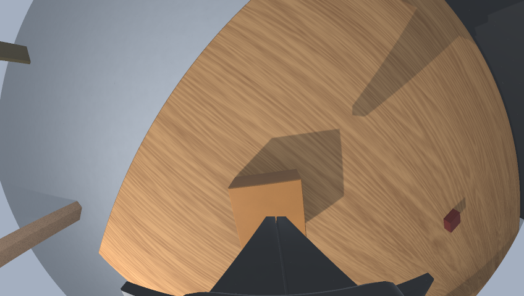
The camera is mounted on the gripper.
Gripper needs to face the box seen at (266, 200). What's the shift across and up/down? left 0.006 metres / up 0.003 metres
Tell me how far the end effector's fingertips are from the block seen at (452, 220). 0.301 metres
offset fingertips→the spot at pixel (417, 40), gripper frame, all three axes right 0.198 metres / up 0.194 metres / forward 0.057 metres
